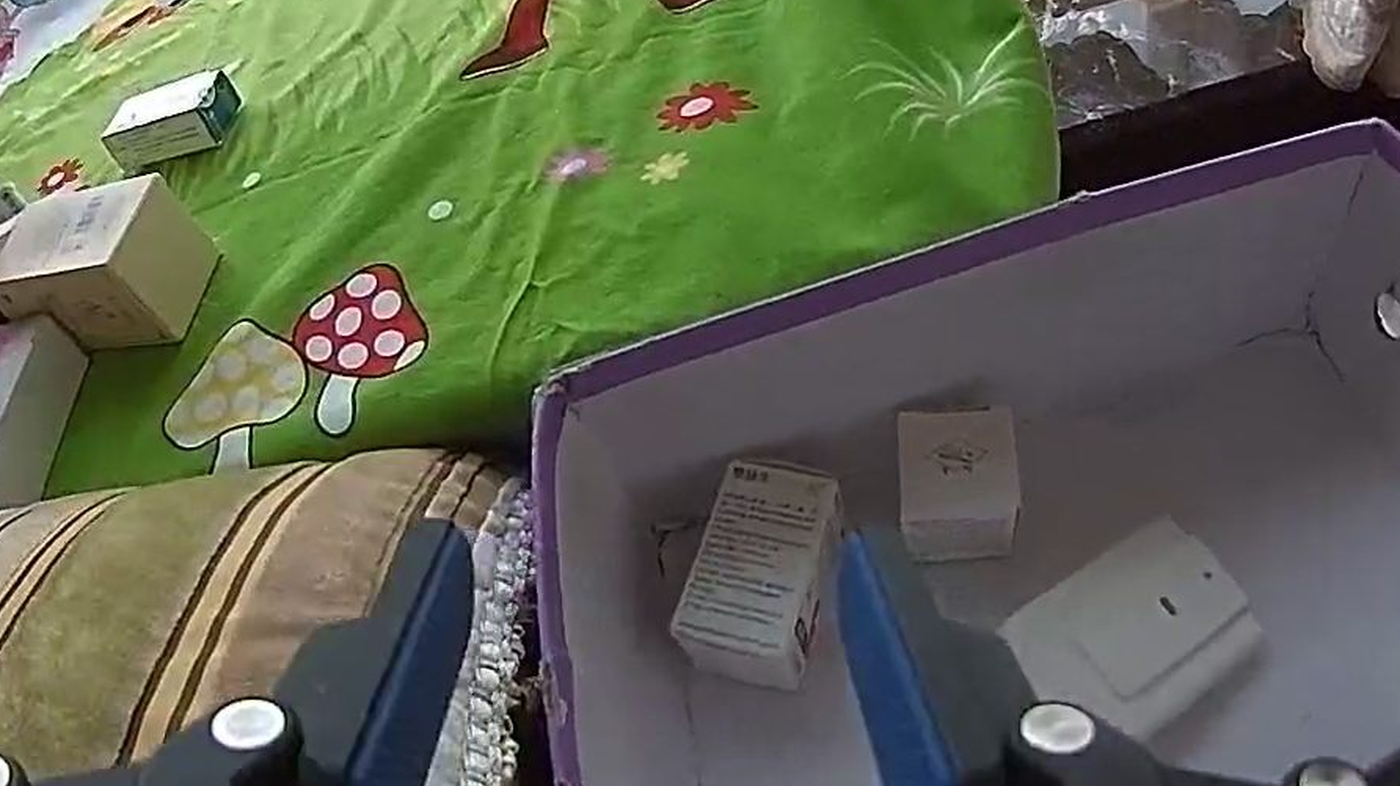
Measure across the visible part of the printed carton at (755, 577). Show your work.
Physical size ~ 7.6 cm
Endpoints: (728, 678), (787, 464)
Apparent size = sqrt((787 - 728)**2 + (678 - 464)**2) = 222 px
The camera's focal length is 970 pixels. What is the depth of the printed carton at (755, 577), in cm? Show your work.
Distance = focal length * physical size / apparent size = 970 * 7.6 / 222 = 33.2 cm
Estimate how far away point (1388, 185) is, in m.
0.261
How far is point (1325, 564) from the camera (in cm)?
28.0
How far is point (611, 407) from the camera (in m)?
0.298
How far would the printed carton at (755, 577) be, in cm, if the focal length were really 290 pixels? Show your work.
Distance = focal length * physical size / apparent size = 290 * 7.6 / 222 = 9.9 cm
